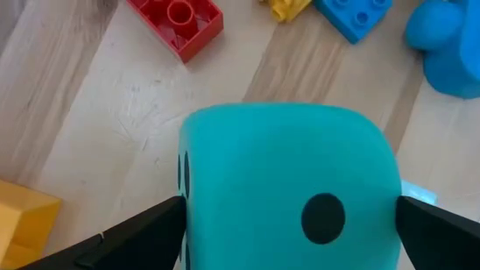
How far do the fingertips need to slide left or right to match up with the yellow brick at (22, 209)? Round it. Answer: Left: 13 cm
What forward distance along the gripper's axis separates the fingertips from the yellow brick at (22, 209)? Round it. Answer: 2 cm
